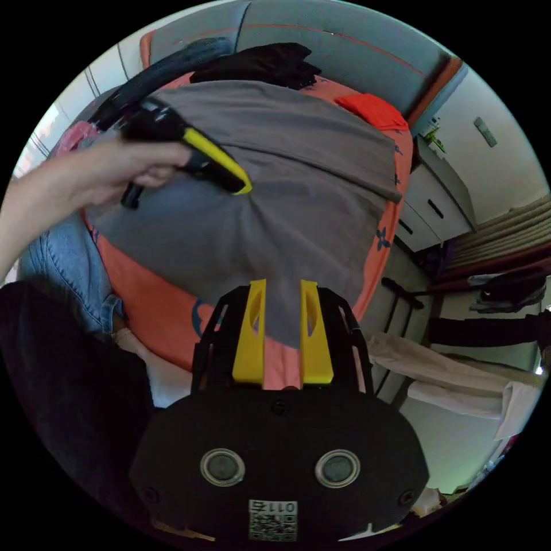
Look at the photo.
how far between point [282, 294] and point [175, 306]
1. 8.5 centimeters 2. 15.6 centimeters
2.
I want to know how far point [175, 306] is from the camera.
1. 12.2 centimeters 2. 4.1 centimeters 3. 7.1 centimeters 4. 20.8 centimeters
4.
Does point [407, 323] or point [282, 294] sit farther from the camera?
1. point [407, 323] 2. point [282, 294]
1.
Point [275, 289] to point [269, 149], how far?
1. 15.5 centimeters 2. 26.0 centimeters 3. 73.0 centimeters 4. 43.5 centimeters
2.
